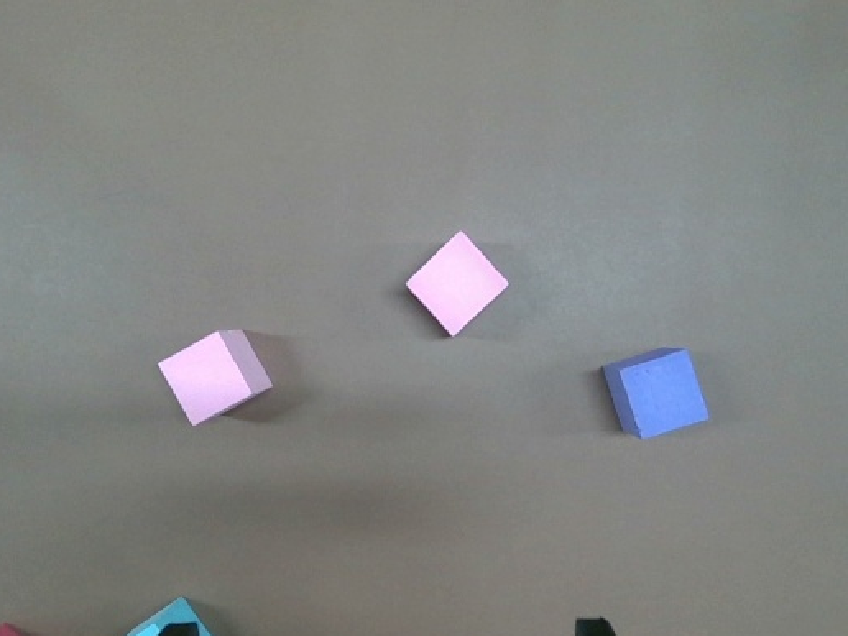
- How much should the claw move across and up or down to aim at the purple block @ x=658, y=391?
- Right: 19.7 cm, up: 2.3 cm.
- distance gripper fingertips→the pink blocks @ x=214, y=378?
- 40.2 cm.
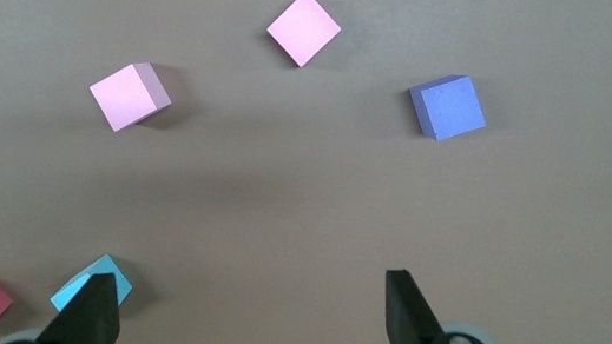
- How much should the claw move across and up or down to aim at the purple block @ x=448, y=106?
- Right: 20.0 cm, up: 2.4 cm.
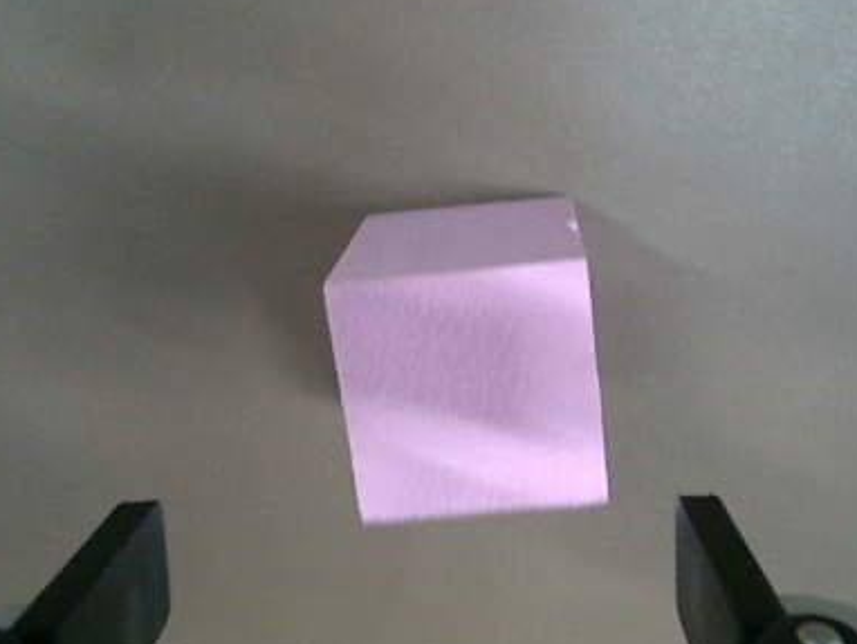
- How much should the claw move across and up or down to aim at the pink block @ x=463, y=357?
- Right: 0.7 cm, up: 2.1 cm.
